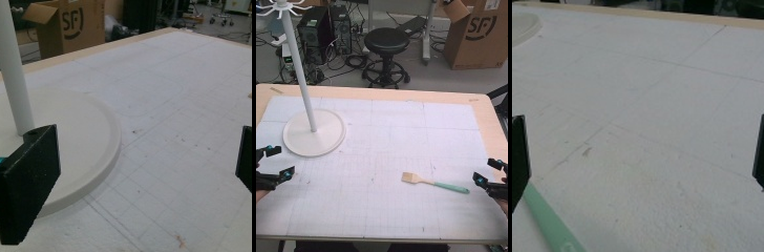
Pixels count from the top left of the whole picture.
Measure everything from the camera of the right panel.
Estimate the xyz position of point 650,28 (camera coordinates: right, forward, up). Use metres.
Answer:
(0.019, 0.442, 0.152)

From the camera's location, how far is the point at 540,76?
35.6cm

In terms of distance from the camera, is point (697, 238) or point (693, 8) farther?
point (693, 8)

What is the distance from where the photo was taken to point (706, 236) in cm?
16.6

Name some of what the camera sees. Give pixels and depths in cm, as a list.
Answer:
- green handle (557, 238): 17.3 cm

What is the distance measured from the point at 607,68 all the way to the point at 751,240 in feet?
0.822

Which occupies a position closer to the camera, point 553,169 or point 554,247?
point 554,247

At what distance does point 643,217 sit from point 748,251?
0.060 meters

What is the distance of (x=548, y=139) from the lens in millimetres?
251

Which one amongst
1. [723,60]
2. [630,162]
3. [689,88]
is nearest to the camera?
[630,162]

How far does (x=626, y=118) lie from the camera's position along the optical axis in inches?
10.35

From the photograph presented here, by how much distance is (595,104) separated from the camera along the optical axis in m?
0.288

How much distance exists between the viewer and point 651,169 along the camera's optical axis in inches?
8.28

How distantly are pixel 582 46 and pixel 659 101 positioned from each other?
19.8 centimetres

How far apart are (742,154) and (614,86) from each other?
15.6 cm

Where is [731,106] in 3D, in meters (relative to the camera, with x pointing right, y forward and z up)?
(0.082, 0.260, 0.017)

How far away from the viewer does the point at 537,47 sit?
439mm

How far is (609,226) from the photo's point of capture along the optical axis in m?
0.177
